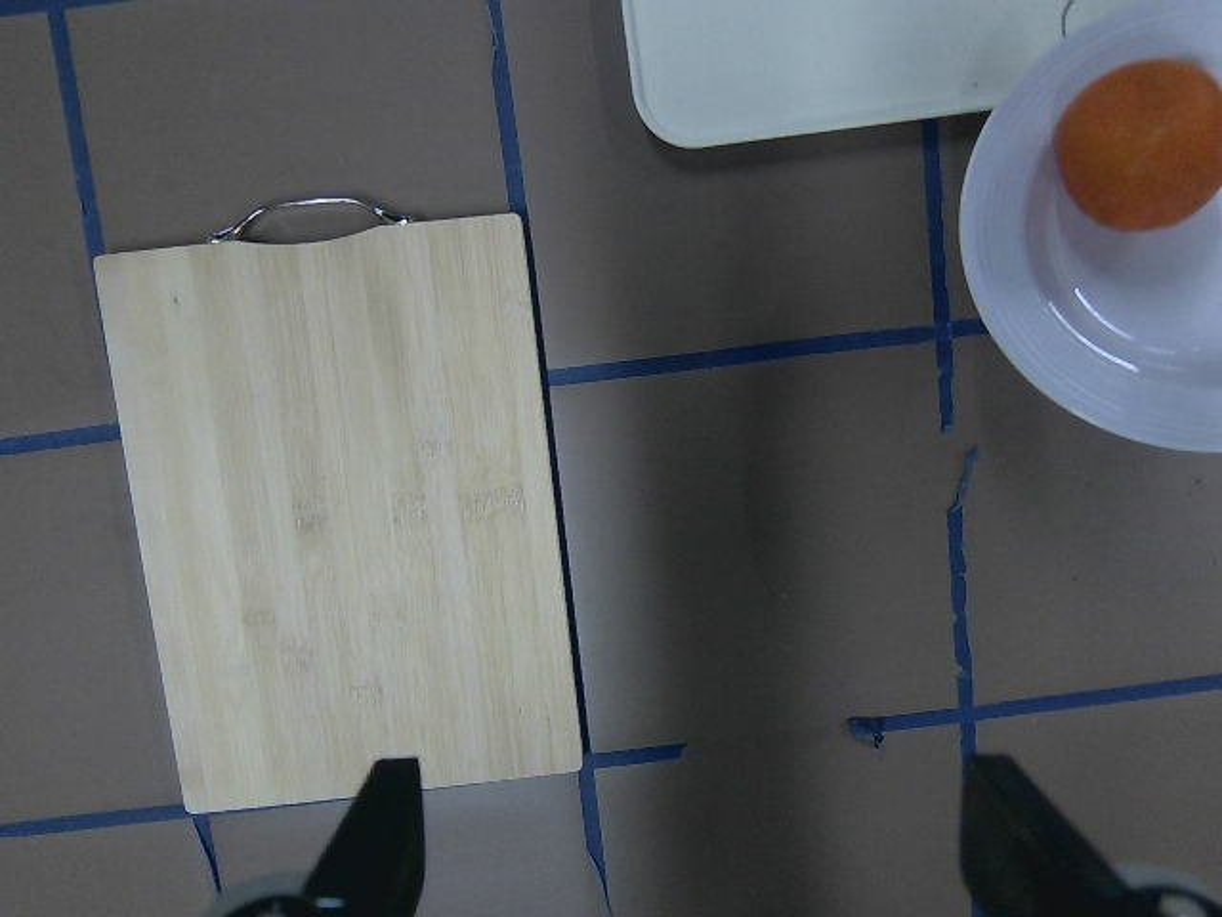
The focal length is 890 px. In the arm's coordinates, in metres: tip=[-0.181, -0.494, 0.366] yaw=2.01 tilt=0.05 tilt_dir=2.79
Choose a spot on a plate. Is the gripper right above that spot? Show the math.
Plate: at (1100, 314)
Going straight down, the gripper lands at: (620, 509)
Error right in the picture ≈ 0.225 m
Error up in the picture ≈ 0.103 m
Picture right, in the arm's axes = (cos(yaw), sin(yaw)) = (cos(2.01), sin(2.01)) = (-0.425, 0.905)
Picture up, in the arm's axes = (-sin(yaw), cos(yaw)) = (-0.905, -0.425)
Move = error right × picture right + error up × picture up = 0.225 × (-0.425, 0.905) + 0.103 × (-0.905, -0.425) = (-0.189, 0.160) m
Target = tip + move = (-0.181, -0.494) + (-0.189, 0.160) = (-0.370, -0.334) m
Length of the move = √((-0.189)² + 0.160²) = 0.248 m
Lined up (within 0.02 m)? 0.248 ≥ 0.02, so no
